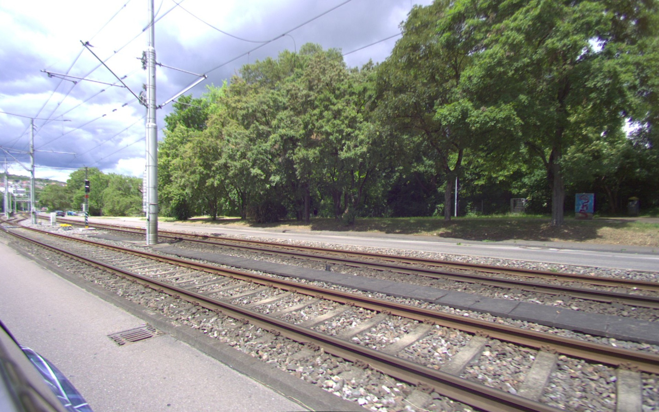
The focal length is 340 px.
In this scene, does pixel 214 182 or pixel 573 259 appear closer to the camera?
pixel 573 259

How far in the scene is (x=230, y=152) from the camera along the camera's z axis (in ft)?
77.2

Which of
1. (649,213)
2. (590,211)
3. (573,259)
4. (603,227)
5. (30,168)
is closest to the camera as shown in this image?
(573,259)

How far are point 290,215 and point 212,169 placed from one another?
787 centimetres

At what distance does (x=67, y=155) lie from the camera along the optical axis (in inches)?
1462

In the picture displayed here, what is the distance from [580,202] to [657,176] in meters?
4.82

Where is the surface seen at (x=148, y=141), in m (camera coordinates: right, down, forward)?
(-6.86, -2.41, 13.39)

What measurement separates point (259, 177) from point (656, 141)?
22644mm

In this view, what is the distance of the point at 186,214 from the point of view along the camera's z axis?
37675 millimetres

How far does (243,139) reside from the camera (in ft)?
81.3

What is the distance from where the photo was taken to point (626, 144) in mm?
18382

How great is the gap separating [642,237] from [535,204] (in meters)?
15.0

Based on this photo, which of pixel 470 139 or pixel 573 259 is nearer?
pixel 573 259

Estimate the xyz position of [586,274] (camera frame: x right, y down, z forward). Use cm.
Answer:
(487, 126, 638)

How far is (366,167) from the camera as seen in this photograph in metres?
20.7

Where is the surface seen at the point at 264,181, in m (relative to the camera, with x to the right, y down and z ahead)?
(-4.19, -1.55, 23.89)

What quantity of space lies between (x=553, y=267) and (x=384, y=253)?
4229 mm

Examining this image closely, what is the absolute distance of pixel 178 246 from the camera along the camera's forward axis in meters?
13.7

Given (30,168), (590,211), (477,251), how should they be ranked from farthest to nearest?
(30,168) > (590,211) > (477,251)

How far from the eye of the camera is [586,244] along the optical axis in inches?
464

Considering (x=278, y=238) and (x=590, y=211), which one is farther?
(x=590, y=211)

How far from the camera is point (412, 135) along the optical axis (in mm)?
18734

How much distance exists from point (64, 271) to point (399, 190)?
39122mm
